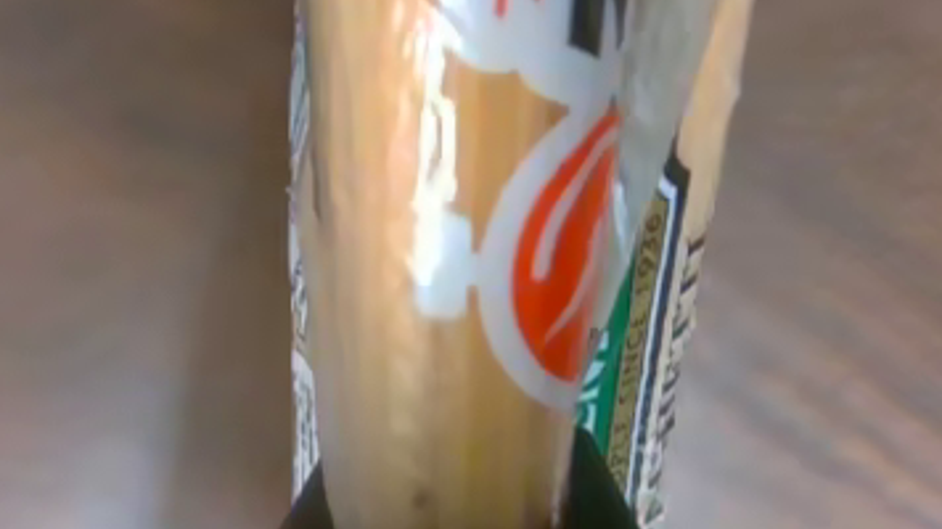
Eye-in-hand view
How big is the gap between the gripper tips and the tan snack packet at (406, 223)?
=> 5.3 cm.
